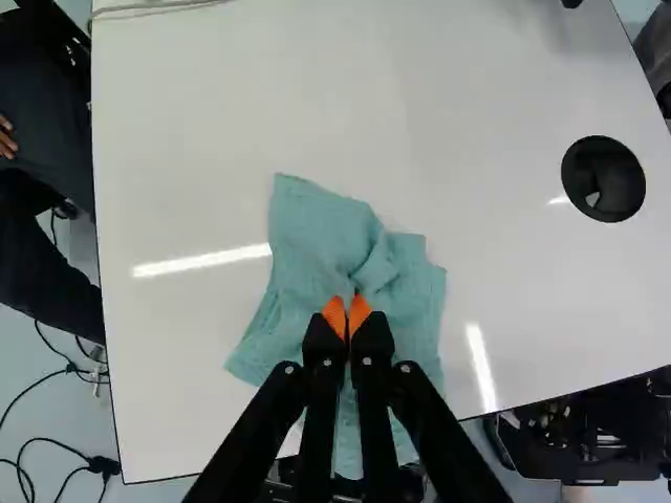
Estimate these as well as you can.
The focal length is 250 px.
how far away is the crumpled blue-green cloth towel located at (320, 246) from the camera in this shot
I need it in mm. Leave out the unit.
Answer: 215
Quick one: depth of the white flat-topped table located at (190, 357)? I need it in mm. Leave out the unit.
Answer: 224
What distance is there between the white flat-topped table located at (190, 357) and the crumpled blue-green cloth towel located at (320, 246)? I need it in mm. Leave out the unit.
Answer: 155
